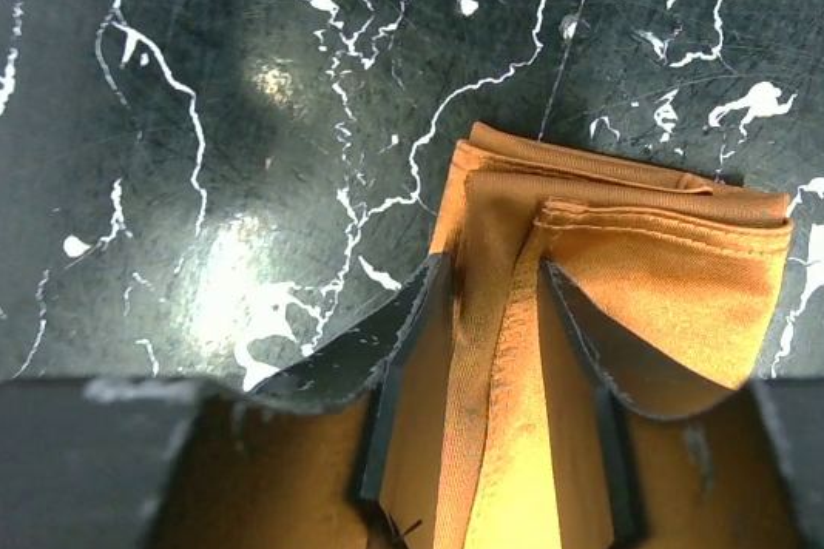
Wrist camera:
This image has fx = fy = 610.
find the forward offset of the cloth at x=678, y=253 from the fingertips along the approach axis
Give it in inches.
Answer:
0.4 inches
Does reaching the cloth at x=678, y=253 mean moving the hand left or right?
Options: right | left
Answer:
right
